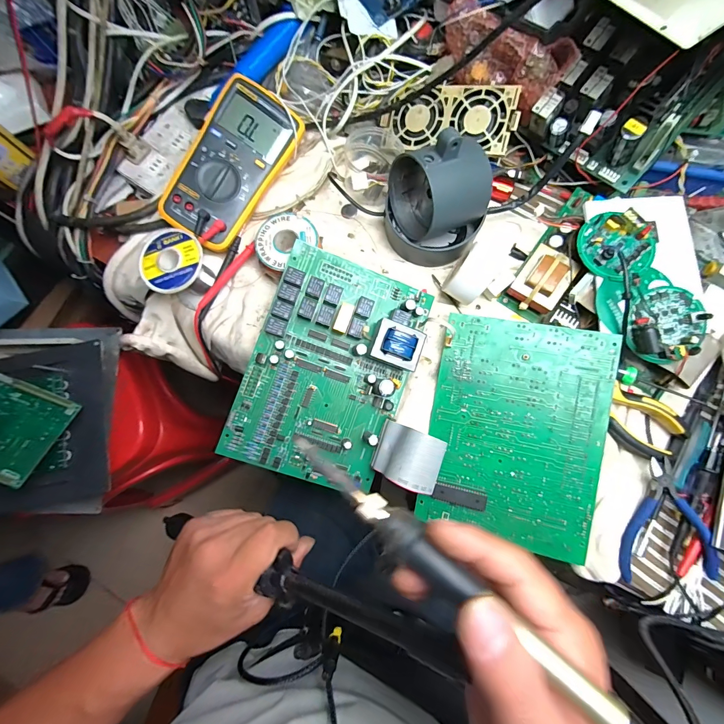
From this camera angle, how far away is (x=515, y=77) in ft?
1.166

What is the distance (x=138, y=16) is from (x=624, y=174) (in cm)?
60.2

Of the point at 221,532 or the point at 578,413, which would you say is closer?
the point at 221,532

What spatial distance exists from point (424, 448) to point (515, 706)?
0.195 m

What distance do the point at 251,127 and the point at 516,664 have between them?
0.485 metres

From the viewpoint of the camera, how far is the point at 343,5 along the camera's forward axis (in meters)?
0.385

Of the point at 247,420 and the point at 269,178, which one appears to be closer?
the point at 247,420

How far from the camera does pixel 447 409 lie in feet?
1.190

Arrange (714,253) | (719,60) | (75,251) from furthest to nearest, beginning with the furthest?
1. (75,251)
2. (714,253)
3. (719,60)

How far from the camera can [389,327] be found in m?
0.343

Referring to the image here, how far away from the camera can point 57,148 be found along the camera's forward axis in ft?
1.294

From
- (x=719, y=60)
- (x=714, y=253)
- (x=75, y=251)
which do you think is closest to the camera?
(x=719, y=60)

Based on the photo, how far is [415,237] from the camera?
38.4 centimetres

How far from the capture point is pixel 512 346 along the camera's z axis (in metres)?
0.352

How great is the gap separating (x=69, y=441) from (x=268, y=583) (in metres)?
0.433

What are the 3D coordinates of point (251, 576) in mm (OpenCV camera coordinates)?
(-78, 151, 248)

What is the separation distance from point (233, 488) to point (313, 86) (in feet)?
3.261

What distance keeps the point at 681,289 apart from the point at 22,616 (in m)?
1.528

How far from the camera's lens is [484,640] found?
5.46 inches

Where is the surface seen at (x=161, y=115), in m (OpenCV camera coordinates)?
(-0.248, -0.305, 0.434)

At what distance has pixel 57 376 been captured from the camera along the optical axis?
51.6 cm

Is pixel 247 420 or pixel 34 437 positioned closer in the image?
pixel 247 420

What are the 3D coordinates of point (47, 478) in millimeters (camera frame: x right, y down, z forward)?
(-441, 164, 491)
